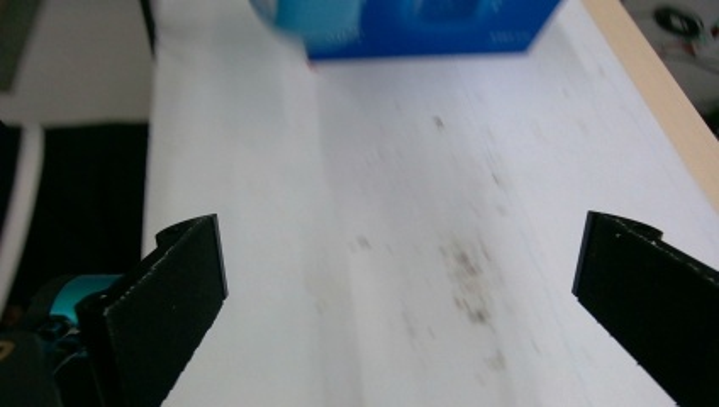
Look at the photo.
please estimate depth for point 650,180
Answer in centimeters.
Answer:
Approx. 34.7 cm
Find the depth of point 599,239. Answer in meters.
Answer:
Approx. 0.087 m
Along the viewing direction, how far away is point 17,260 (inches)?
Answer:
Approx. 12.1 in
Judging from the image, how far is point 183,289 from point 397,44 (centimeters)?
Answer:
Approx. 33.1 cm
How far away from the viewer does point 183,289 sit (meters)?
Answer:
Approx. 0.078 m
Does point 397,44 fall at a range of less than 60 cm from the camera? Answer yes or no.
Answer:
Yes
